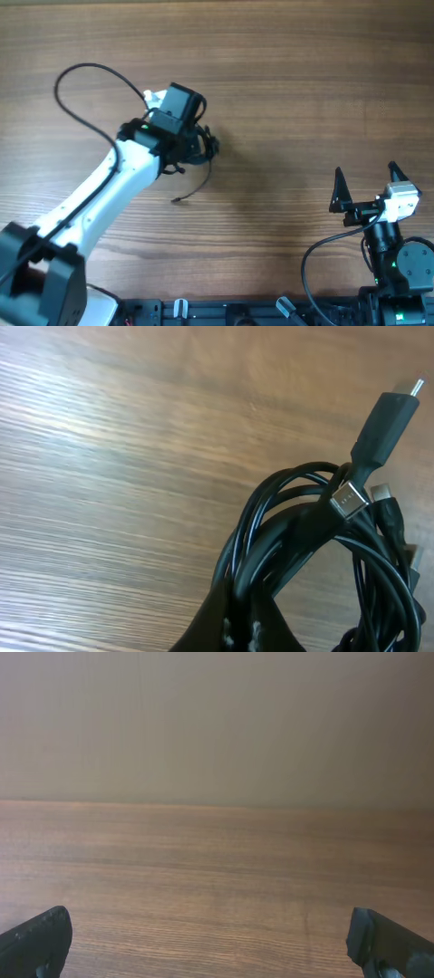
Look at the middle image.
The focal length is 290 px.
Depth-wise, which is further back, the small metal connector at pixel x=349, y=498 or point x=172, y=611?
The farther one is point x=172, y=611.

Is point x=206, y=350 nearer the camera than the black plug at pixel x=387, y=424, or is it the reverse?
The black plug at pixel x=387, y=424, by the look of it.

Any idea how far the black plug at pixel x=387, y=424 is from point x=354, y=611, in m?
Approximately 0.150 metres.

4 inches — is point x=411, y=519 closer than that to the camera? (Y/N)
N

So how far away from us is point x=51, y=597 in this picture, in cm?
19.1 centimetres, roughly.

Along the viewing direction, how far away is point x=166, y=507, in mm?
Roughly 190 millimetres.

